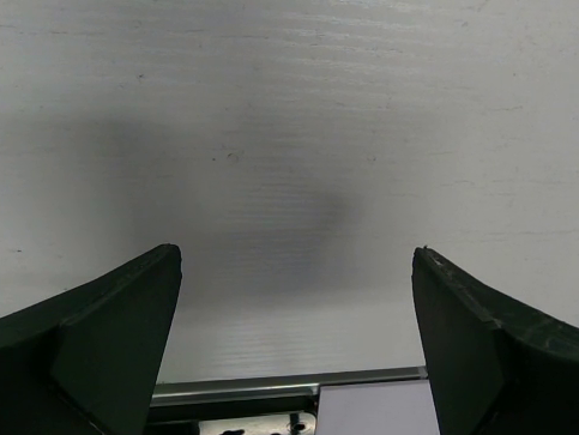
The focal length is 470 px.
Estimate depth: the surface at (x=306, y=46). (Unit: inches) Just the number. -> 6.2
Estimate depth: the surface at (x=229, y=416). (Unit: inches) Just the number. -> 10.4
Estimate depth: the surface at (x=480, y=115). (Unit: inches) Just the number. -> 7.0
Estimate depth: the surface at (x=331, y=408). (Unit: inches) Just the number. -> 10.7
